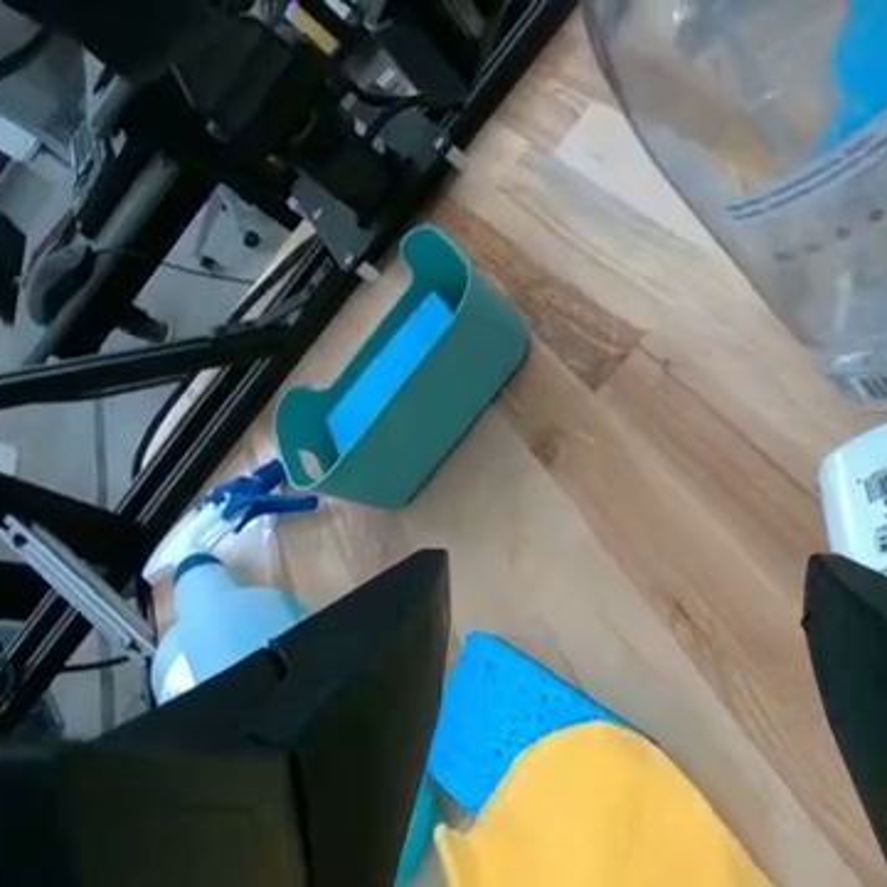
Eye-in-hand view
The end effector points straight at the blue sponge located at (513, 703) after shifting 2.8 centimeters to the left and 16.2 centimeters down.
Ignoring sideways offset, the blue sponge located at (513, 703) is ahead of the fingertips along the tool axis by 18.0 centimeters.
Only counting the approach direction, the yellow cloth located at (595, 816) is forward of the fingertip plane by 12.2 centimeters.
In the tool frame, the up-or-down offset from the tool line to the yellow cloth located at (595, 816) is 16.5 centimeters down.
